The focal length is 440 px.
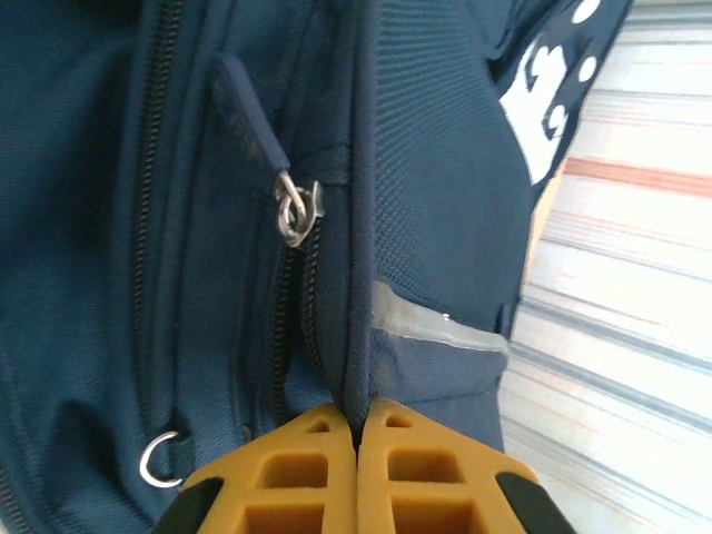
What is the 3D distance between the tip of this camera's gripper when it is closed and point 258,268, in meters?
0.039

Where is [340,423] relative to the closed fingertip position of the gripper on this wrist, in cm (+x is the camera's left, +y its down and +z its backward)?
(0.3, -0.5, 1.4)

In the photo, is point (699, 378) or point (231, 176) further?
point (699, 378)

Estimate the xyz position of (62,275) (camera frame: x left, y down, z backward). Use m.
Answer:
(0.068, 0.003, -0.102)

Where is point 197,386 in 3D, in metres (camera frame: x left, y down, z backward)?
(0.037, 0.029, -0.103)

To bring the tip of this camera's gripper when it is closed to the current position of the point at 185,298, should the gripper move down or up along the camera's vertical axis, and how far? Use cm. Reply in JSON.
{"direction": "up", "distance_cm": 2.6}

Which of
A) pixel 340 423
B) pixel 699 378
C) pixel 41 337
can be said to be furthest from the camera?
pixel 699 378

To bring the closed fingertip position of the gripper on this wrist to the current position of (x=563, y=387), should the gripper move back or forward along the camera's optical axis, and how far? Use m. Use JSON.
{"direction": "forward", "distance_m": 0.546}

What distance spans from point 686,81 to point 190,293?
754 mm

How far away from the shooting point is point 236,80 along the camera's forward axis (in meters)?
0.084

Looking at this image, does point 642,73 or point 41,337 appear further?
point 642,73

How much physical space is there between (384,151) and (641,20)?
76.2 centimetres

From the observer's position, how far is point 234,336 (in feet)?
0.327

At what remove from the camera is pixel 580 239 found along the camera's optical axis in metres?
0.649

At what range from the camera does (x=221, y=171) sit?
0.302 feet

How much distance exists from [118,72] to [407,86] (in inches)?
2.57

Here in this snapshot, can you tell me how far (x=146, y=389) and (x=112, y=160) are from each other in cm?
5.4

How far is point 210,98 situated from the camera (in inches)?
3.49

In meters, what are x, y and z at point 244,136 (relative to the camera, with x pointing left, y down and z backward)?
(0.021, -0.025, -0.086)

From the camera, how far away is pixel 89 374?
0.107 meters

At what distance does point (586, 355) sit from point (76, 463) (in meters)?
0.667

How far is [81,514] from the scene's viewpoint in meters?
0.114

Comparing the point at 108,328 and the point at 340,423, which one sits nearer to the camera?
the point at 340,423

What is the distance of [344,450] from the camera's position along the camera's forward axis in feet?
0.229

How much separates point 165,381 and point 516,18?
7.76 inches

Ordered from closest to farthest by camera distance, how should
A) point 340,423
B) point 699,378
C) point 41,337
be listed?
point 340,423
point 41,337
point 699,378

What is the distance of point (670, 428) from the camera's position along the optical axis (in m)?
0.565
